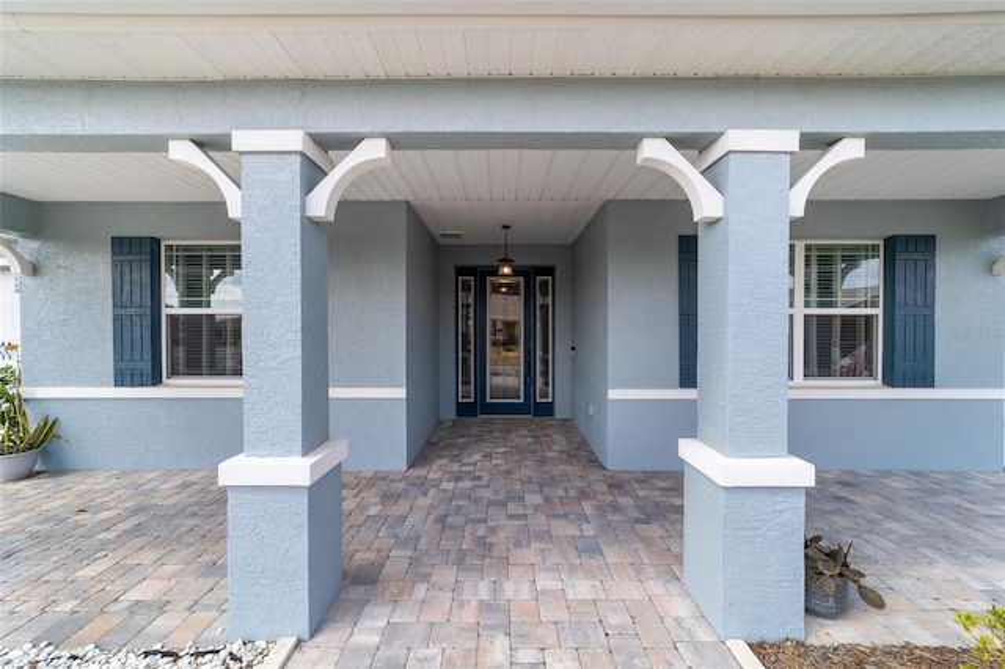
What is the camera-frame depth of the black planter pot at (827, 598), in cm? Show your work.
Edge pixels: (805, 598), (848, 598)
Real size across the line of sight ≈ 21.6 cm
Apparent size = 848 - 805 = 43 px
Focal length ≈ 440 px
Distance = focal length × real size / apparent size = 440 × 21.6 / 43 = 221.0 cm
